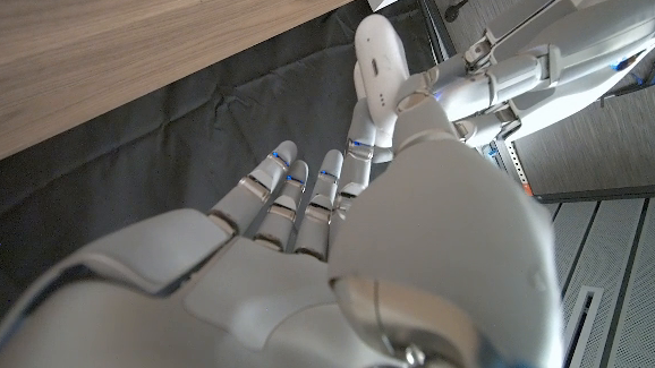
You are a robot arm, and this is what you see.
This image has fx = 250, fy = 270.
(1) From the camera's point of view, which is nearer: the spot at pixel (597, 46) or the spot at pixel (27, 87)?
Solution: The spot at pixel (597, 46).
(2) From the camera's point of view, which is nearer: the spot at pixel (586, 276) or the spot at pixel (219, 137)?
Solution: The spot at pixel (219, 137).
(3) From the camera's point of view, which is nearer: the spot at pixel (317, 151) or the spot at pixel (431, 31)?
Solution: The spot at pixel (317, 151).
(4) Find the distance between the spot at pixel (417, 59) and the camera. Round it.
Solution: 86 centimetres.
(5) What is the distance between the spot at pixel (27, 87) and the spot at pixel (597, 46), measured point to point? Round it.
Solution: 50 centimetres.
